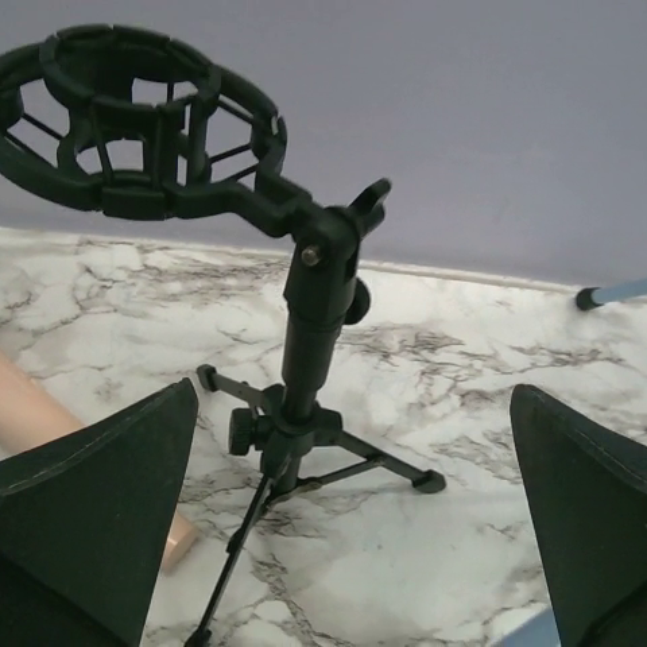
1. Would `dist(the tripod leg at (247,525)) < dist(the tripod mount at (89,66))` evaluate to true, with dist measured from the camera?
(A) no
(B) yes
A
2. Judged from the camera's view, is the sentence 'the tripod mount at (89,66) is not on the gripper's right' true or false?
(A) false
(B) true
B
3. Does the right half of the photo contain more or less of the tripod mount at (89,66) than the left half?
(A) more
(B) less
B
